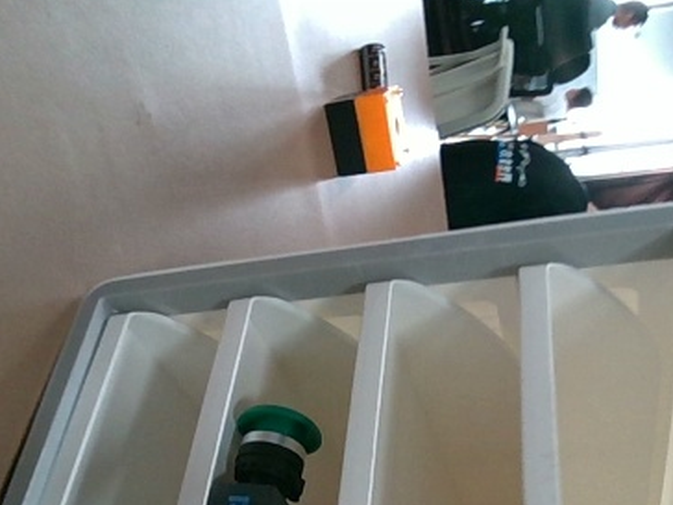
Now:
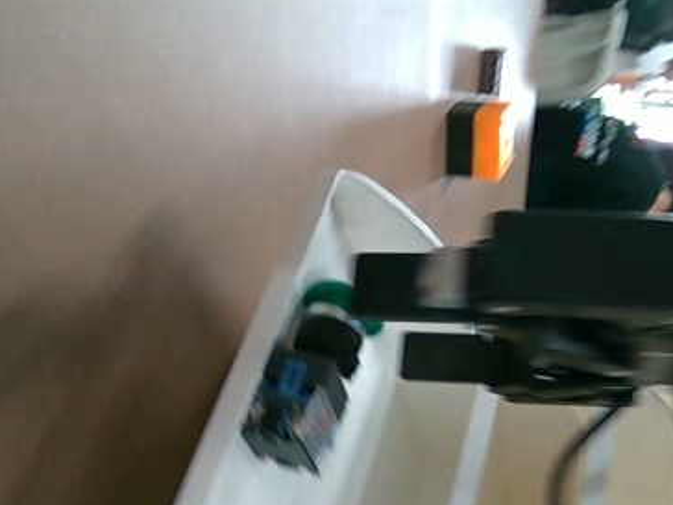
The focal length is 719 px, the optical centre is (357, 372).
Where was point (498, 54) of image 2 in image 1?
[377, 49]
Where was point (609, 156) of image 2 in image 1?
[529, 178]
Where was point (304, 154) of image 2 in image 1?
[107, 100]
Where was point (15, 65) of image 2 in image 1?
out of view
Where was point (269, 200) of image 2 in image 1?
[55, 146]
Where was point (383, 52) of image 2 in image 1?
[215, 12]
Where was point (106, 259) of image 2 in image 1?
out of view
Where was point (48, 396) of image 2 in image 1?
out of view
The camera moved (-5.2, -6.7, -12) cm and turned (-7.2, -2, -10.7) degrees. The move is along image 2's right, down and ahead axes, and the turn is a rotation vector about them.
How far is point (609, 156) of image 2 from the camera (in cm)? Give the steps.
In image 1: (529, 178)
Lens distortion: small
Corrected for the turn = (529, 178) rotated by (7.2, 2, 10.7) degrees = (607, 115)
Shift in y = 115 - 156 = -41 px
Pixels from centre = 115 - 372 = -257 px
Depth = (focal length * move down - pixels from centre * move ahead) / shift = (719 * (-6.7) - (-257) * (-12)) / (-41) = (-4817.3 - 3084) / (-41) = -7901.3 / (-41) = 192.7 cm
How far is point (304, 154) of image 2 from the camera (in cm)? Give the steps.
In image 1: (107, 100)
Lens distortion: small
Corrected for the turn = (107, 100) rotated by (7.2, 2, 10.7) degrees = (186, -48)
Shift in y = -48 - 154 = -202 px
Pixels from centre = -48 - 372 = -420 px
Depth = (focal length * move down - pixels from centre * move ahead) / shift = (719 * (-6.7) - (-420) * (-12)) / (-202) = (-4817.3 - 5040) / (-202) = -9857.3 / (-202) = 48.8 cm
